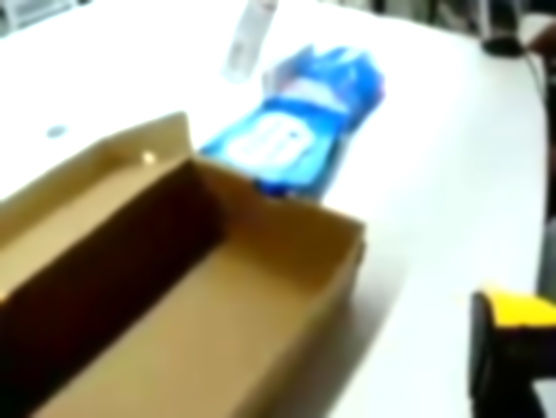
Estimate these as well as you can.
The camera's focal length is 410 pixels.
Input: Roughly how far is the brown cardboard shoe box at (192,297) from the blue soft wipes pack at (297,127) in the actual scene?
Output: I get 22.6 cm.
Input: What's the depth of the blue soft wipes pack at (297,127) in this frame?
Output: Estimated at 44.8 cm.
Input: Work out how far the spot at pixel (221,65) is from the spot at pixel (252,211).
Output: About 14.7 cm, straight-line.
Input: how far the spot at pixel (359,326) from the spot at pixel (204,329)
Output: 12.0 cm or so.
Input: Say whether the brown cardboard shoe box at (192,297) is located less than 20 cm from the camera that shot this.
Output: No.
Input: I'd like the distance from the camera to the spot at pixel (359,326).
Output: Around 31.0 cm.
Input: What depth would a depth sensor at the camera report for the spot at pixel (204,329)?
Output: It's roughly 30.5 cm from the lens.
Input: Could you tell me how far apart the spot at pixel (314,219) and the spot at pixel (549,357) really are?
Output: I'd say 21.5 cm.
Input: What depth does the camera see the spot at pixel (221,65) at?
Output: It's about 36.3 cm away.
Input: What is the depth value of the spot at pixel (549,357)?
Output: The camera is 7.7 cm from the spot at pixel (549,357).
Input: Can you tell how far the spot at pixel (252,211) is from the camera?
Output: It's 32.1 cm away.
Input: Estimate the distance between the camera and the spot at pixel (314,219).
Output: About 28.6 cm.
